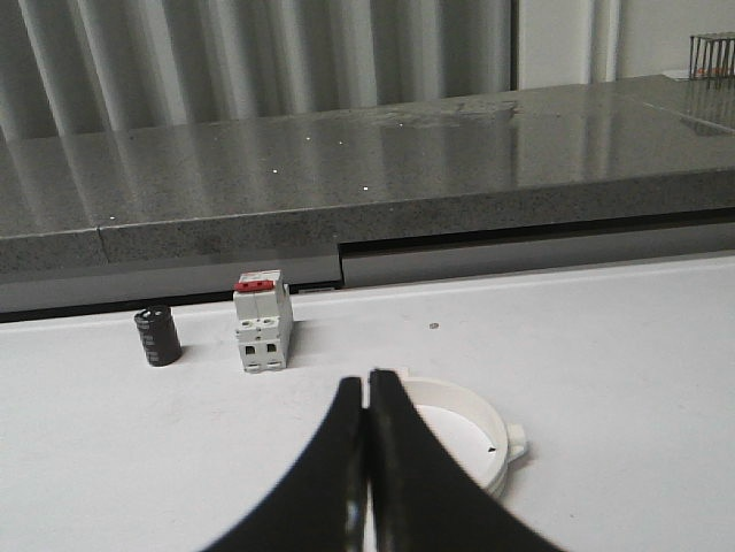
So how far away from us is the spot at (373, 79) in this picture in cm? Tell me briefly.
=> Somewhere near 105.8 centimeters.
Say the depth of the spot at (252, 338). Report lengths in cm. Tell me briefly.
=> Depth: 46.1 centimeters.
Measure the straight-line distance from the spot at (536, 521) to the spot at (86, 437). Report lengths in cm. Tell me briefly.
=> Somewhere around 31.9 centimeters.
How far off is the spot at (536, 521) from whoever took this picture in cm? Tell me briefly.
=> Close to 31.6 centimeters.
